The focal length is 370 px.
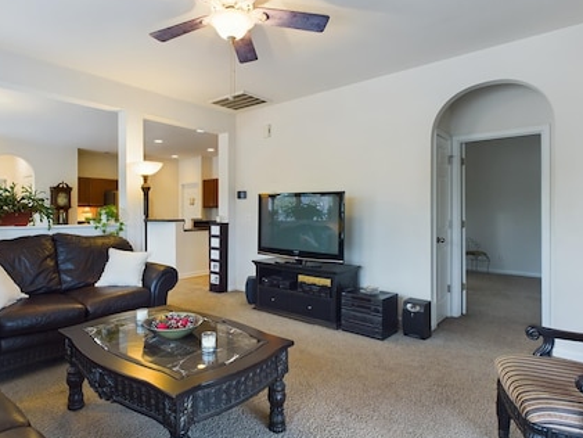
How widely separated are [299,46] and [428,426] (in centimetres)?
292

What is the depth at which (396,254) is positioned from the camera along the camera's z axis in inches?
160

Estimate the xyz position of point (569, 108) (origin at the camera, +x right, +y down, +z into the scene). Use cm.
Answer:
(219, -88, 319)

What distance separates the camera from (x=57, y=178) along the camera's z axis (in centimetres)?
695

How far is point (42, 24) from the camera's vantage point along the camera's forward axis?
8.73 feet

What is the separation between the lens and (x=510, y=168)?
7.33 meters

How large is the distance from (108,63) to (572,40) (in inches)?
155

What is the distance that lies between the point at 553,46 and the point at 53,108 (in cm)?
540

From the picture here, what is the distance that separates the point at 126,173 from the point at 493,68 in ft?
12.3

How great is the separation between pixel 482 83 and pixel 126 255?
11.9 feet

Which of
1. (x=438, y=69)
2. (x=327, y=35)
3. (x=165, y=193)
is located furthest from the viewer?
(x=165, y=193)

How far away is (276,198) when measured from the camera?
4.47 m

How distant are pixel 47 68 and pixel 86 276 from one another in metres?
2.02

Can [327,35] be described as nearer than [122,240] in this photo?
Yes

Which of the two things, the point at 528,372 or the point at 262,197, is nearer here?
the point at 528,372

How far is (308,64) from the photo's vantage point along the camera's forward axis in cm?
364

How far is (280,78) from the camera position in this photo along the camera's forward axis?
3.98 m

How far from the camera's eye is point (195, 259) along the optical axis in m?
6.59

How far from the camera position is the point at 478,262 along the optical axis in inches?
300

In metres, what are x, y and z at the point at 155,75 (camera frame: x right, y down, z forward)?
(-1.43, -1.49, 3.76)

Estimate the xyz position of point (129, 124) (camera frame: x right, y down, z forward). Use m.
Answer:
(-1.84, -1.07, 4.06)

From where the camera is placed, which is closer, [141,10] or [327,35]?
[141,10]

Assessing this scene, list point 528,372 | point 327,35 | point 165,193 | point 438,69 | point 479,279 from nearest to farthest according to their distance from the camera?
1. point 528,372
2. point 327,35
3. point 438,69
4. point 479,279
5. point 165,193
